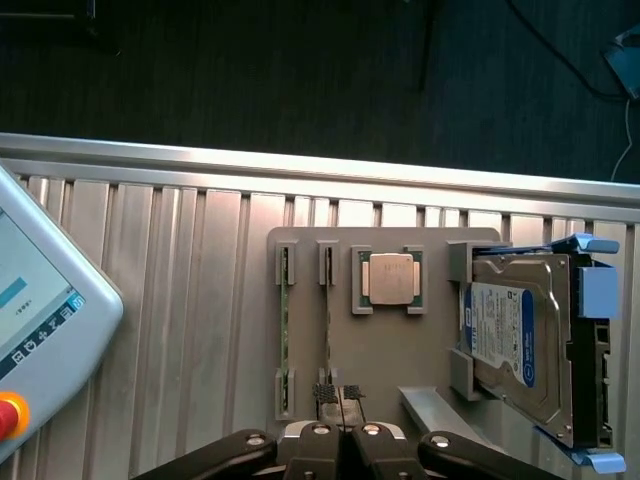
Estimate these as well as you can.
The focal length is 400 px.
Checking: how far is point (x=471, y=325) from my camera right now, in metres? It's roughly 0.32 metres from the lens.
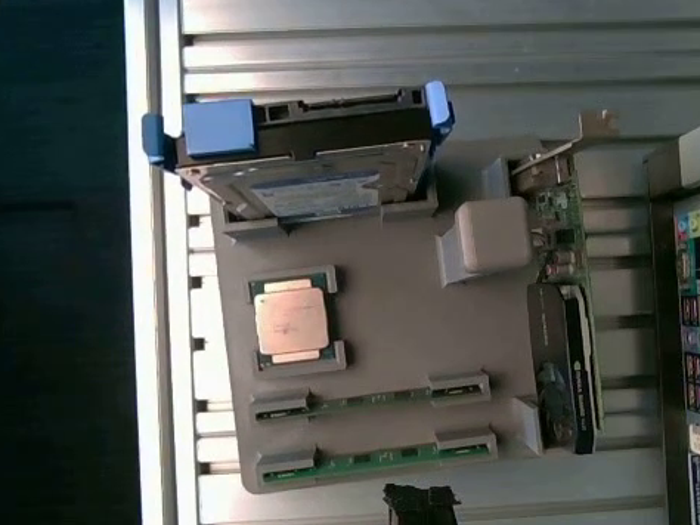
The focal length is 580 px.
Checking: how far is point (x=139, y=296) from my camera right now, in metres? It's roughly 0.39 metres from the lens.
